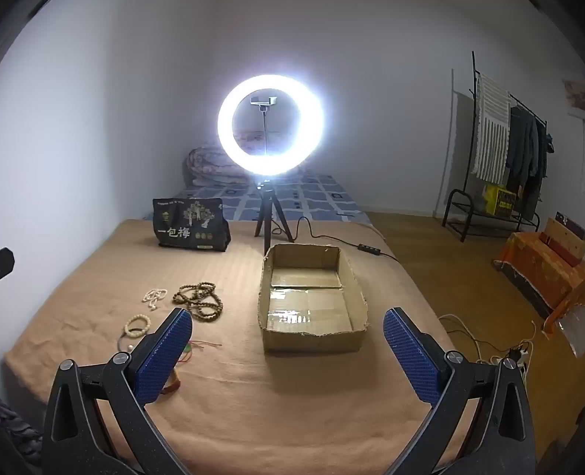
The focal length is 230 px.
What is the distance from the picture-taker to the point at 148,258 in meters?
0.55

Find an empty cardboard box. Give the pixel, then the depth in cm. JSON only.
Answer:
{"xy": [311, 339], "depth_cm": 30.5}

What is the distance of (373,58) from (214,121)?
1.40 metres

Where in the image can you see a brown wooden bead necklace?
(199, 299)

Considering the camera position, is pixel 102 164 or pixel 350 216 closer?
pixel 102 164

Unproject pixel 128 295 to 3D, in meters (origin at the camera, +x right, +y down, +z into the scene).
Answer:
(-0.378, 0.131, 0.412)

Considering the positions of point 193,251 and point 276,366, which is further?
point 193,251

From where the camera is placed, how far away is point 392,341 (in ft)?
0.31

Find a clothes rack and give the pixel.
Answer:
(507, 145)

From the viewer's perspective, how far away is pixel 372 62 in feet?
4.46

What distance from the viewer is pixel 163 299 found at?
0.42 m

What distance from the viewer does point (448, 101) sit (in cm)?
146.3

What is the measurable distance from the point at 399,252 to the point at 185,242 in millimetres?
1248

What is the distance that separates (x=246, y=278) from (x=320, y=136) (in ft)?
1.24

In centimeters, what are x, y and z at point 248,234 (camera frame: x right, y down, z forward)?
(-14.1, -0.9, 71.7)

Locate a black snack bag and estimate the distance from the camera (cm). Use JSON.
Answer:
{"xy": [191, 225], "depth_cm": 59.8}

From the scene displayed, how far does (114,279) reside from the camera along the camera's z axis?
0.45m

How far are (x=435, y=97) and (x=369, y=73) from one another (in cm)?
66.3

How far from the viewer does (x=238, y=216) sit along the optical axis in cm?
88.5

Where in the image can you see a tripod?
[270,125]

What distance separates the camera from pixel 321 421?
229mm

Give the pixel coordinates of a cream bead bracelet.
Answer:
(137, 325)

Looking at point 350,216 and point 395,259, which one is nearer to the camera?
point 395,259
